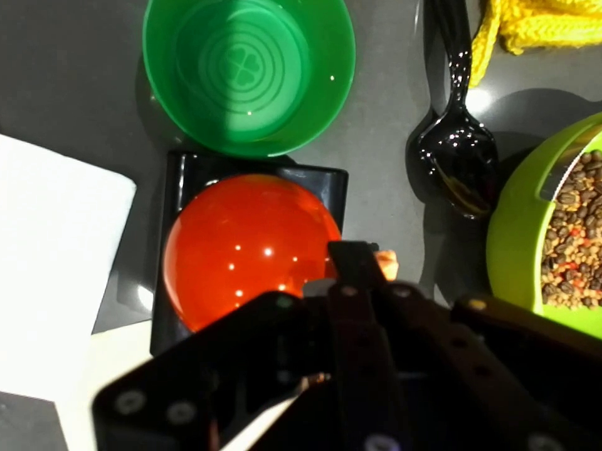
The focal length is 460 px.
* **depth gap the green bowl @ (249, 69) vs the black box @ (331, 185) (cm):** 5.3
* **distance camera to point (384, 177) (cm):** 33.7
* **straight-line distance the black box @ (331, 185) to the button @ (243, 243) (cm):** 6.4
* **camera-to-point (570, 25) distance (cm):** 33.9
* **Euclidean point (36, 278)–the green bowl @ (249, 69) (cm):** 19.0
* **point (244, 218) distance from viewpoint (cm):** 20.8
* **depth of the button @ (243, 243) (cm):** 20.4
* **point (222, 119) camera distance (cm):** 29.7
